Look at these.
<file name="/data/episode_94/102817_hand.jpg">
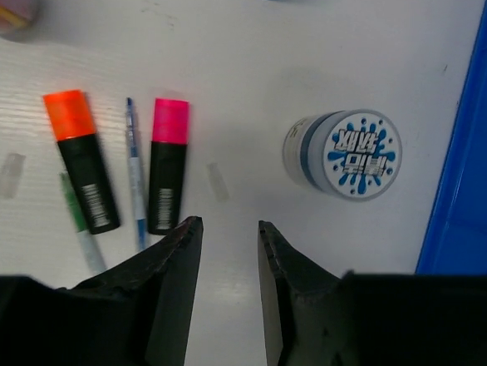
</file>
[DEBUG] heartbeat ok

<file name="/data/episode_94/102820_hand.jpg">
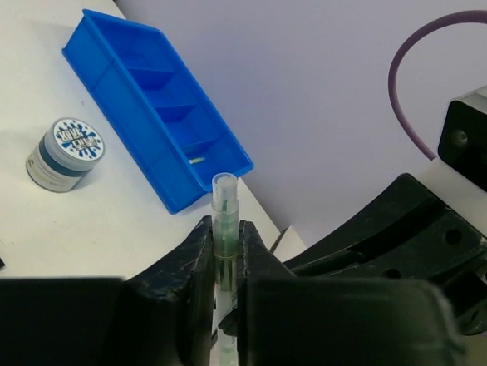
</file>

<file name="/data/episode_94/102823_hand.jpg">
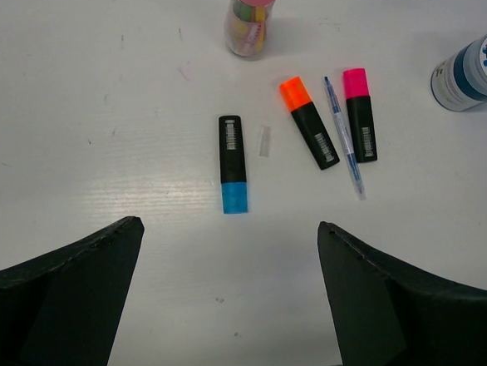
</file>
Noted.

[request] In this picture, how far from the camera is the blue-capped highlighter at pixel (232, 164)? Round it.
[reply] 14 inches
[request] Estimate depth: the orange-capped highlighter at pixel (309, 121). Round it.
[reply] 14 inches
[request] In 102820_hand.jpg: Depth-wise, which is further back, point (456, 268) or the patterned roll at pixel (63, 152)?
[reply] the patterned roll at pixel (63, 152)
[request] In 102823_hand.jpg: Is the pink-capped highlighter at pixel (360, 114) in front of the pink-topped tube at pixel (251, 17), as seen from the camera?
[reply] nope
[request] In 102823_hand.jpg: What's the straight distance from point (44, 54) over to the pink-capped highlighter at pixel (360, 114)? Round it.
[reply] 14 inches
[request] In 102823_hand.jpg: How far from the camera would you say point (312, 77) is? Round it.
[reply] 15 inches
